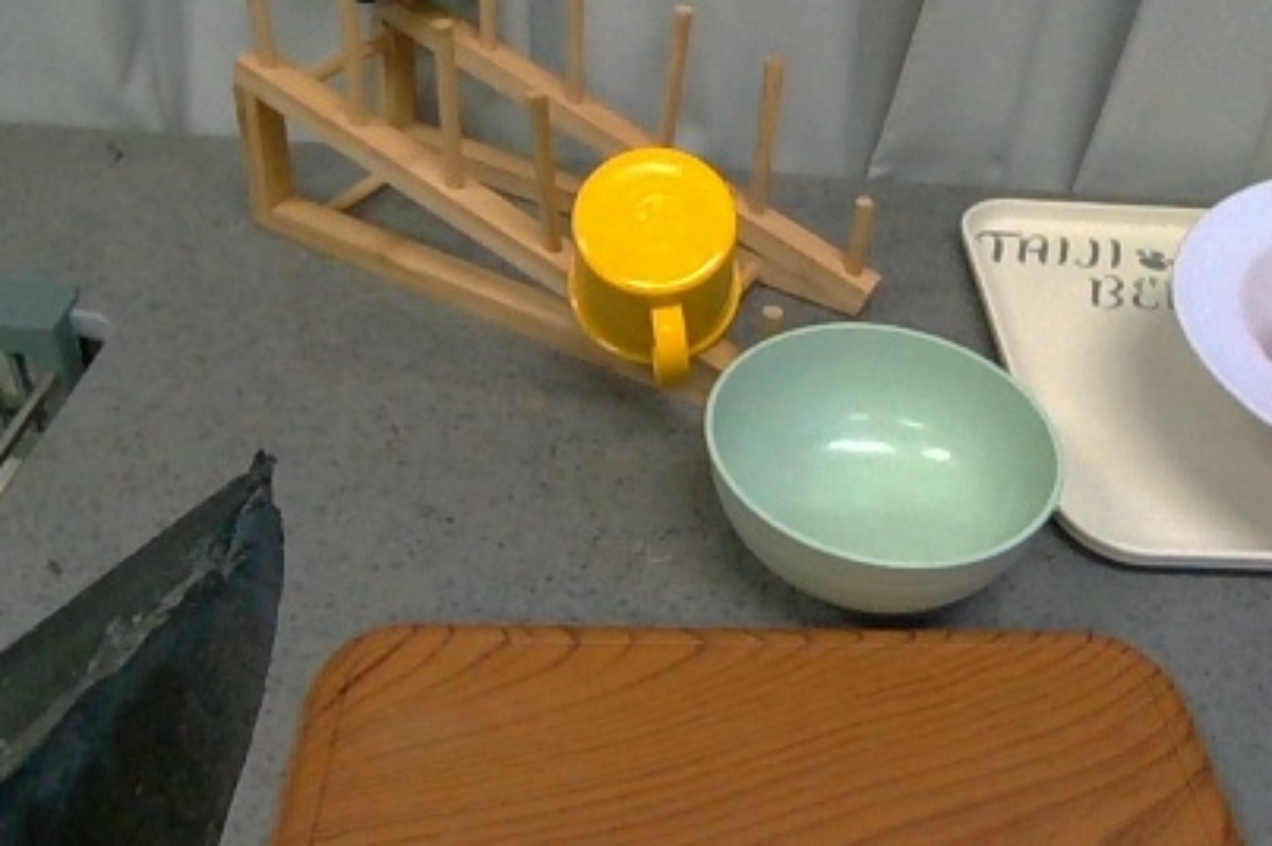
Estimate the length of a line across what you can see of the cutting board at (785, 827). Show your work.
True span ≈ 30.4 cm
Edges: (276, 827), (1235, 827)
Span in the image = 1235 − 276 = 959 px
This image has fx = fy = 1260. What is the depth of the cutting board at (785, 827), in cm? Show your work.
Distance from the camera = focal length × true span ÷ span in the image = 1260 × 30.4 ÷ 959 = 39.9 cm
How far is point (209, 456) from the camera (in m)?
0.54
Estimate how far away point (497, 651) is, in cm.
44.3
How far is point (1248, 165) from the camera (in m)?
0.75
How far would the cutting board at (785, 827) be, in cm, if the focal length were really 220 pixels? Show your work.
Distance from the camera = focal length × true span ÷ span in the image = 220 × 30.4 ÷ 959 = 7.0 cm
